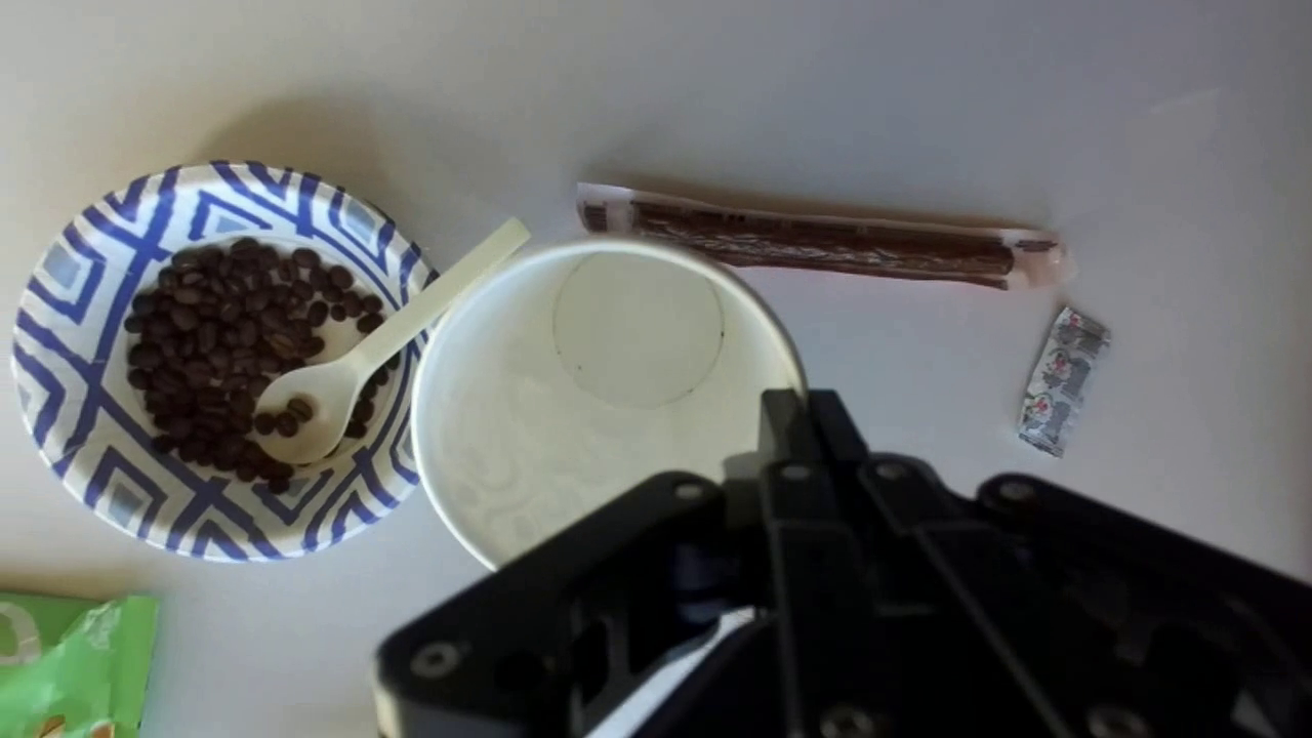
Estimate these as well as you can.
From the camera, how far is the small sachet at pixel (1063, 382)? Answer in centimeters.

Close to 39.8 centimeters.

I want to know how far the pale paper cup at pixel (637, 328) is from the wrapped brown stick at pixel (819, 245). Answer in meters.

Best guess: 0.158 meters.

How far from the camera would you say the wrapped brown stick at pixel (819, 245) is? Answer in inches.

Depth: 14.0 inches.

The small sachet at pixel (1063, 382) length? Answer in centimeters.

Looks like 7.5 centimeters.

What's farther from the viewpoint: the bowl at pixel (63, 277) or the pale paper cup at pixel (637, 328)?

Looks like the bowl.

